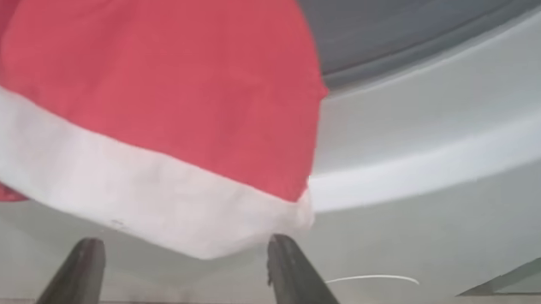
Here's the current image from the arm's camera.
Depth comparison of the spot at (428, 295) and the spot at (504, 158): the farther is the spot at (428, 295).
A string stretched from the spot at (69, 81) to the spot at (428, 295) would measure 0.418 m.
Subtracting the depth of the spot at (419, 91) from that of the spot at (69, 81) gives -0.072 m.
